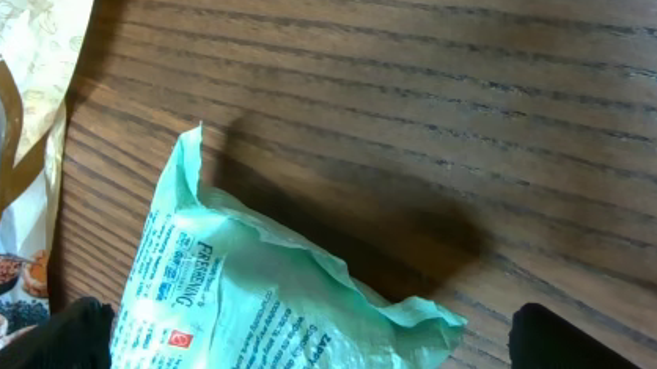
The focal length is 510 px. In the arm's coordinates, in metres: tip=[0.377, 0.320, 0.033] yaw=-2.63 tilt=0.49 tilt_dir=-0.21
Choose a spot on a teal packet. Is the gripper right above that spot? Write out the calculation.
Teal packet: pixel (260, 341)
Where the gripper would land: (344, 302)
Offset right in the image: about -0.019 m
Offset up in the image: about -0.012 m
Image right, in the arm's axes = (cos(yaw), sin(yaw)) = (cos(-2.63), sin(-2.63)) = (-0.872, -0.490)
Image up, in the arm's axes = (-sin(yaw), cos(yaw)) = (0.490, -0.872)
Move = offset right * image right + offset up * image up = -0.019 * (-0.872, -0.490) + (-0.012) * (0.490, -0.872) = (0.011, 0.020) m
New position = tip + move = (0.377, 0.320) + (0.011, 0.020) = (0.388, 0.340) m
Distance to move = sqrt(0.011^2 + 0.020^2) = 0.023 m
Lined up (within 0.02 m)? 0.023 >= 0.02, so no
